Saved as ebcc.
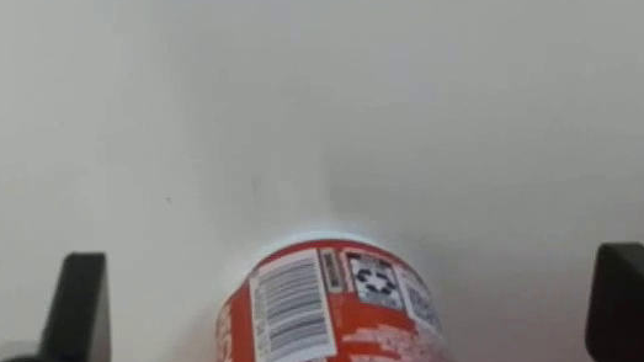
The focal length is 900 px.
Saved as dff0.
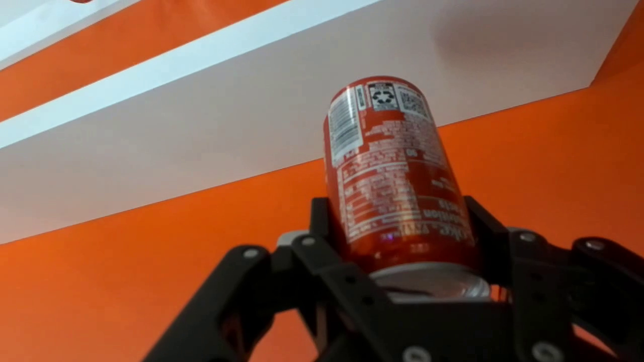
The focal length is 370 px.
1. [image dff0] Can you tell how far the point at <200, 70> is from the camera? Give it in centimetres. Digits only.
24.5
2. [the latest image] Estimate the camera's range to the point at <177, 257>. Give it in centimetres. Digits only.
45.6
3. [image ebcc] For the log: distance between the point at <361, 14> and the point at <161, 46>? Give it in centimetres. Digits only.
4.5
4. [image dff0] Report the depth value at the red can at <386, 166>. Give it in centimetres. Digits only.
14.0
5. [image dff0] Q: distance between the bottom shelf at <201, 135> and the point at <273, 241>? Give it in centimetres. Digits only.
14.8
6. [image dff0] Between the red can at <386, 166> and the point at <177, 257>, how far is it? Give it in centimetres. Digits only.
39.0
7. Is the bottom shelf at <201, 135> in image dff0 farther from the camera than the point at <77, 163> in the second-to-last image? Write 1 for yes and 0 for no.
1
